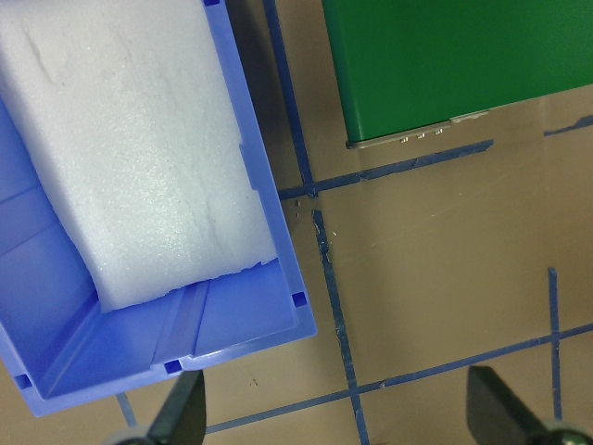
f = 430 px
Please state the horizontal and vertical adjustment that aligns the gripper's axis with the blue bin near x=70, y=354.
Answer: left by 0.186 meters, then down by 0.059 meters
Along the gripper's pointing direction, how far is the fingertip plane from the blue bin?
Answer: around 0.160 meters
